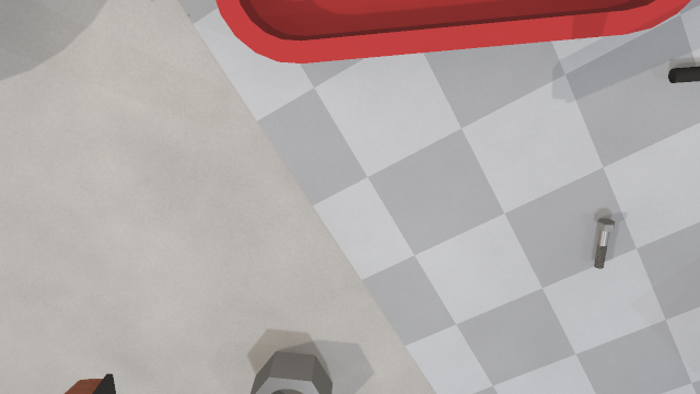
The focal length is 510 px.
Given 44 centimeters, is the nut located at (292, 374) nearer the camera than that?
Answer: yes
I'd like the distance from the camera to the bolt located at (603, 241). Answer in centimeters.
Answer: 16.0 centimeters
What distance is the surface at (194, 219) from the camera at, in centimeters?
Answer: 16.8 centimeters
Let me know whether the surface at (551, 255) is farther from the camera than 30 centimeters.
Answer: no
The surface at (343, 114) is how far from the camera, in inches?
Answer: 5.9 inches
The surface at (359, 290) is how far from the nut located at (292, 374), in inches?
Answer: 1.5 inches
